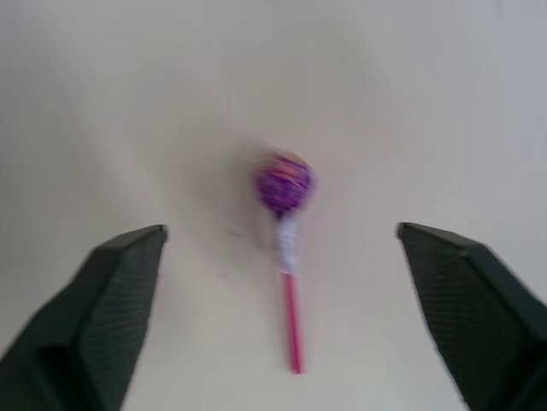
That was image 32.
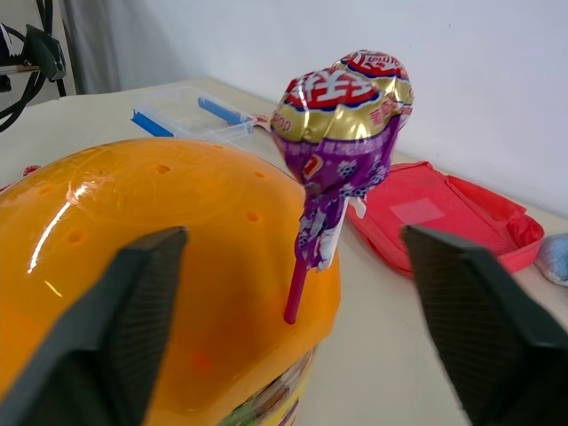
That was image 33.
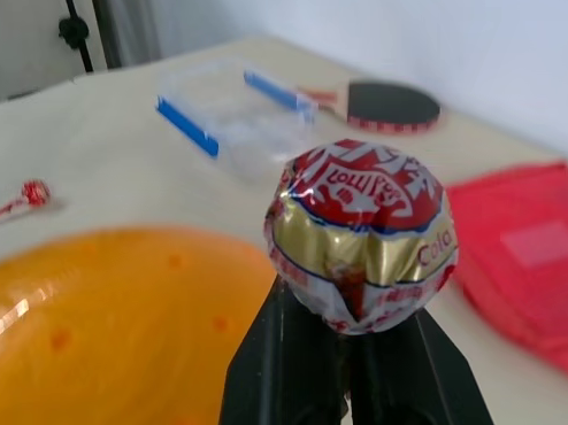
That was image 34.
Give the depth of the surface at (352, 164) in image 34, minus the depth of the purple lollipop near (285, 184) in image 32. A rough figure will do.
-0.06 m
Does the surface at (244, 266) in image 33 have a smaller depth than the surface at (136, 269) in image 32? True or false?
false
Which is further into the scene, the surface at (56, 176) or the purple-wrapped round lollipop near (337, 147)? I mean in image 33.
the surface at (56, 176)
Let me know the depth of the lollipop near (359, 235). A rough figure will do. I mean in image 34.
0.06 m
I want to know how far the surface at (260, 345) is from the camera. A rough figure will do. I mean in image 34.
0.07 m
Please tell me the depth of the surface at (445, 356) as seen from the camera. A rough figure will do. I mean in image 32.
0.08 m
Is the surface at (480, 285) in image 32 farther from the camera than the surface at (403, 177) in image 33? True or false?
false
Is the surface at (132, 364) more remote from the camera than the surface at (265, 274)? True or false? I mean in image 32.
false
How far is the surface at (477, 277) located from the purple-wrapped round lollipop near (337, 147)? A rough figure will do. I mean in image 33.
0.04 m
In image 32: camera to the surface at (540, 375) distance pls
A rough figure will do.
0.06 m
